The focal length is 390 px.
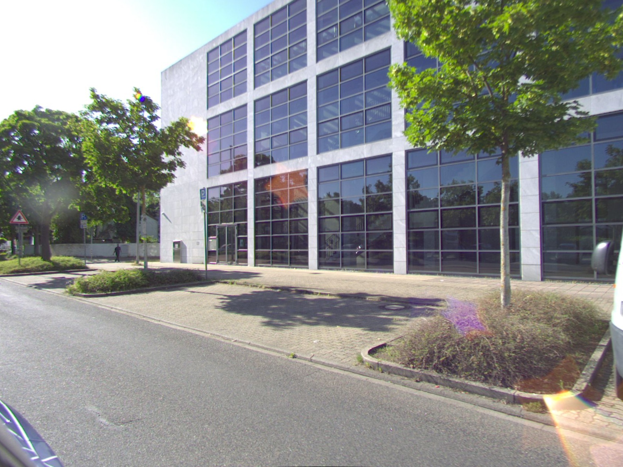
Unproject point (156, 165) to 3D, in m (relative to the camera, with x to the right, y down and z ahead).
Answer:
(-5.10, -2.19, 13.01)

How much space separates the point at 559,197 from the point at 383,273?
7515 millimetres

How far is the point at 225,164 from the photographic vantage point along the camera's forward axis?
85.5 ft

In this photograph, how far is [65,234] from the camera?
162 ft

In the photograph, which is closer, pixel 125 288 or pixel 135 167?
pixel 125 288

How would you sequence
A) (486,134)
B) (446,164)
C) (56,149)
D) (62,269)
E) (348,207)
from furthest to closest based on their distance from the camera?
(348,207) → (56,149) → (62,269) → (446,164) → (486,134)

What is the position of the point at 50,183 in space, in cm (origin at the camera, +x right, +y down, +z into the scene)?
(-1407, -262, 2154)

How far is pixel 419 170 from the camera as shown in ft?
53.6

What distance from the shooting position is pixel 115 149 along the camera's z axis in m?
14.5

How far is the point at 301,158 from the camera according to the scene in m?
21.0

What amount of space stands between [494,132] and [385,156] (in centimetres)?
1198

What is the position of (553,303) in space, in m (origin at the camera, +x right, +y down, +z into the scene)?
(3.79, 1.07, 5.95)

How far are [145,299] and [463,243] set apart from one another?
40.4m

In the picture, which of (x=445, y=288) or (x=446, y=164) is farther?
(x=446, y=164)

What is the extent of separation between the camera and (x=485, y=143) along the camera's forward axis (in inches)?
220

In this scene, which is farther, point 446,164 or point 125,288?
point 446,164

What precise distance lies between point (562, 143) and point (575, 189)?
1673 centimetres

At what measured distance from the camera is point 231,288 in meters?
13.6

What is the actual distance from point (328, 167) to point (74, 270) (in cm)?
1575

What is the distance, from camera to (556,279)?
12.8 m

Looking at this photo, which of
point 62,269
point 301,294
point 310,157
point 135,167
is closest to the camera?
point 301,294

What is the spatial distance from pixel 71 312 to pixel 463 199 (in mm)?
43341

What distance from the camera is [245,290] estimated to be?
12.9 metres
